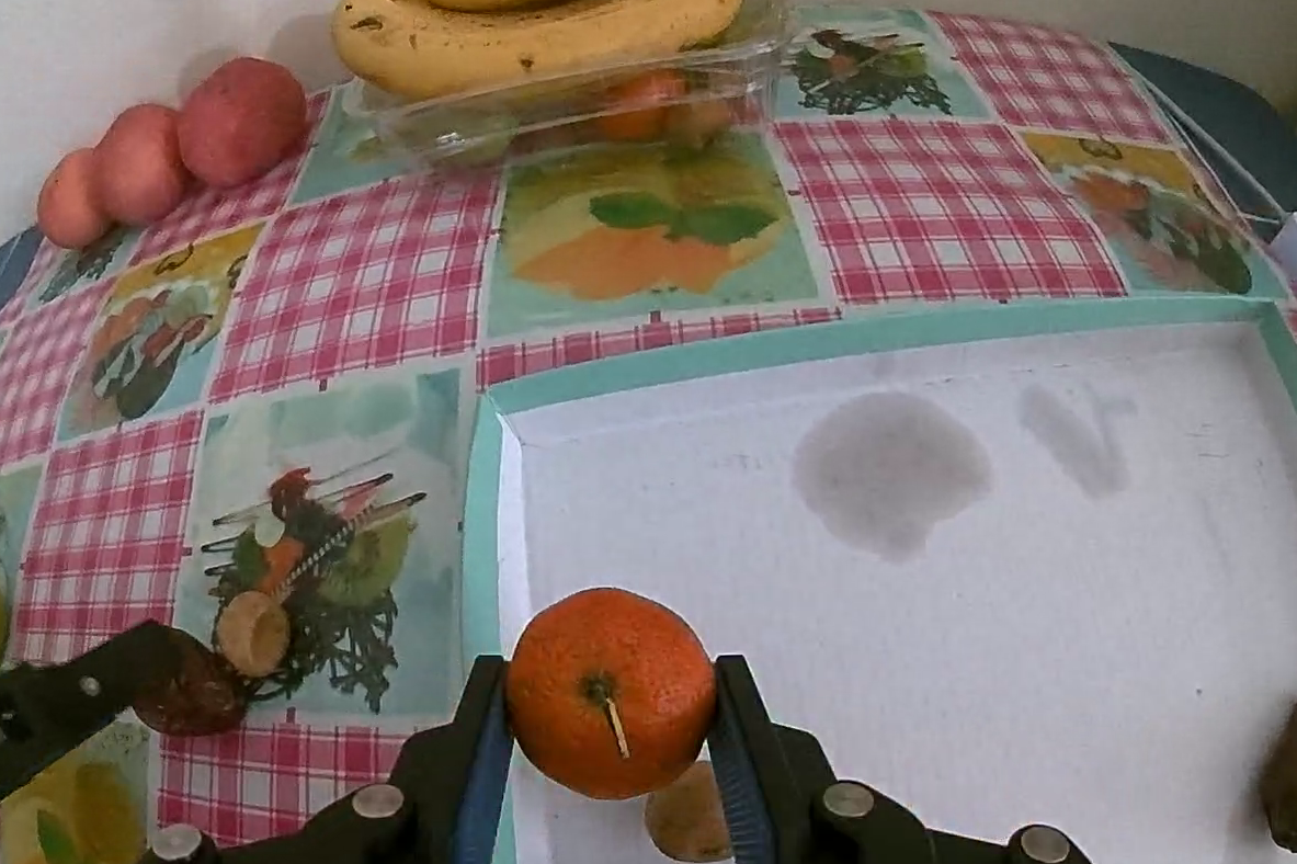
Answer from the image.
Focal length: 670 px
Estimate the orange @ (609, 686)'s real width, not how big it looks in the image.
(A) 7 centimetres
(B) 3 centimetres
-> B
Compare the orange @ (609, 686) with the tray @ (1114, 553): which one is closer to the camera?
(A) the tray
(B) the orange
-> B
